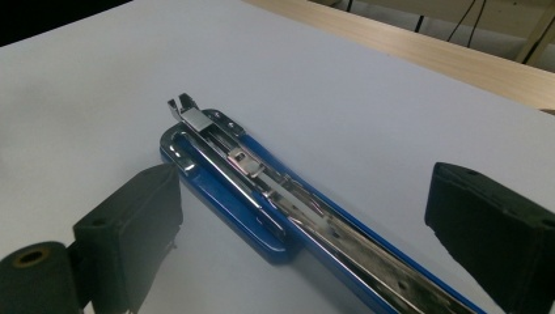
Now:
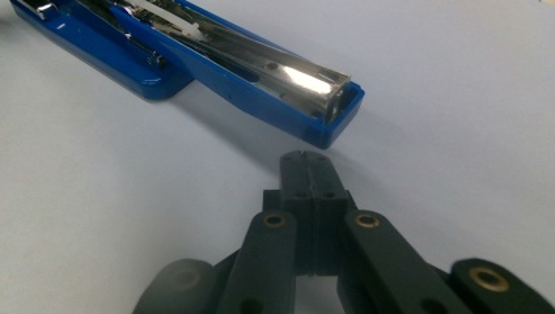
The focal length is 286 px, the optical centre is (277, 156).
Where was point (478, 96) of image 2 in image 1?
out of view
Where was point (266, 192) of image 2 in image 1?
out of view
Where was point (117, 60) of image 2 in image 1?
[247, 224]
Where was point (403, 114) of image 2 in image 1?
hidden
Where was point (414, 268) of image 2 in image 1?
on the gripper
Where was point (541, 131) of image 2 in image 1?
out of view
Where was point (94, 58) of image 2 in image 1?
[228, 217]
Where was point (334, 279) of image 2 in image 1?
out of view
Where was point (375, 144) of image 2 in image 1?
out of view
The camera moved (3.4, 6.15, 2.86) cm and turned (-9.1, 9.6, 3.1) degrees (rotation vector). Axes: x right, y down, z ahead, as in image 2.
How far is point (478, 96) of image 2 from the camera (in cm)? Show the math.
Match in image 1: out of view, so can't triangulate
Depth by eye ≈ 14.5 cm
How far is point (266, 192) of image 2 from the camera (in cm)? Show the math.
Match in image 1: out of view, so can't triangulate
Depth by eye ≈ 8.6 cm
